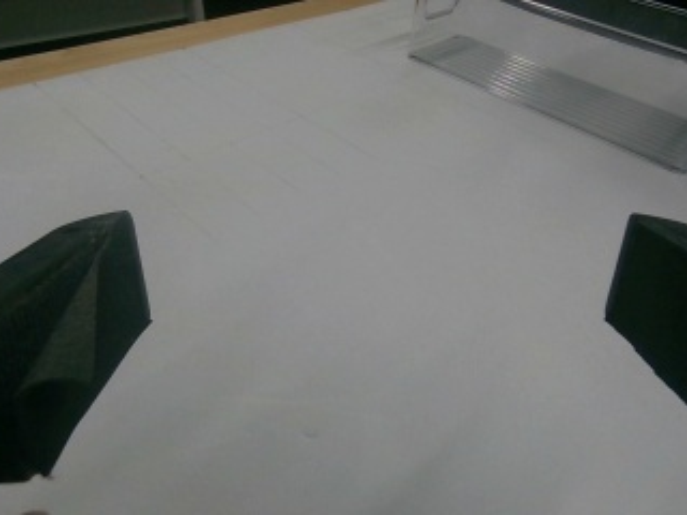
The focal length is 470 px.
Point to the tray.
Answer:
[595, 76]

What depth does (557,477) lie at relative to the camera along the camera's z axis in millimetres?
219

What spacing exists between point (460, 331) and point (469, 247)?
78 millimetres

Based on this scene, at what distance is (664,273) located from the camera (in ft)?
0.267

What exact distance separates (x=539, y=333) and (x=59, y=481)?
0.253 m

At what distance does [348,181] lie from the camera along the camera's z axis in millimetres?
381

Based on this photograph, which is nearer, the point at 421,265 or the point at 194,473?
the point at 194,473

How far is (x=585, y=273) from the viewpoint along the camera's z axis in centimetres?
32.0

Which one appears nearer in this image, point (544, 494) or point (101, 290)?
point (101, 290)

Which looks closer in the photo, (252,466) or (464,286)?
(252,466)

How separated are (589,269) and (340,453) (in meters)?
0.220

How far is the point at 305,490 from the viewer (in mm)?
212

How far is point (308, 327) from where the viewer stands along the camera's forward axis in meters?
0.274

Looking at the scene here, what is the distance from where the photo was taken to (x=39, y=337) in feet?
0.202

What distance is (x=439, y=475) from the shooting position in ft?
0.713

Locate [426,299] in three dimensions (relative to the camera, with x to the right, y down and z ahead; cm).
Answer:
(5.3, 2.7, 29.5)

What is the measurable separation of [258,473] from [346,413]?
0.051 m

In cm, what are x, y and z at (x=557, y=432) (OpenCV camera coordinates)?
(11.0, 9.0, 23.6)
